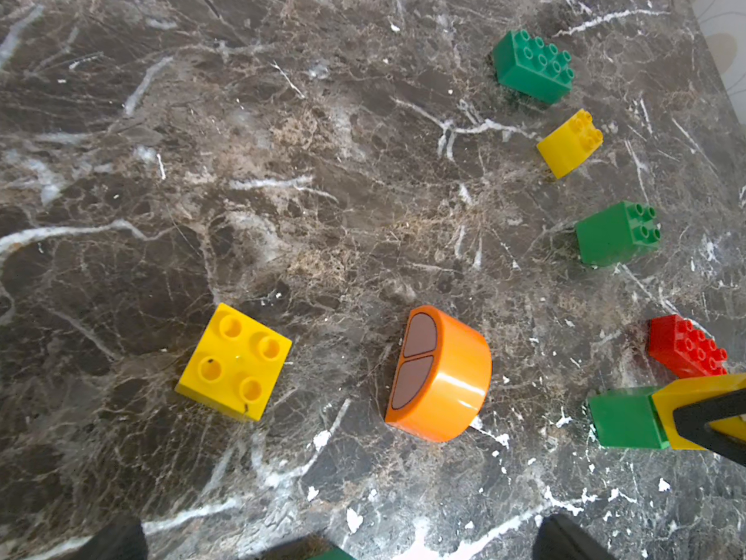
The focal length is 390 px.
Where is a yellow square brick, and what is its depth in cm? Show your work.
Pixel: (234, 361)
Edges: (197, 346), (274, 385)
Apparent size = √((274 − 197)² + (385 − 346)²) = 86 px
Actual size ≈ 3.1 cm
Depth = focal length × actual size ÷ apparent size = 390 × 3.1 ÷ 86 = 14.1 cm
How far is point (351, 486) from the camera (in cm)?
19.4
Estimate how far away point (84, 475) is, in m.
0.151
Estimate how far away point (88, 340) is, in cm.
16.1
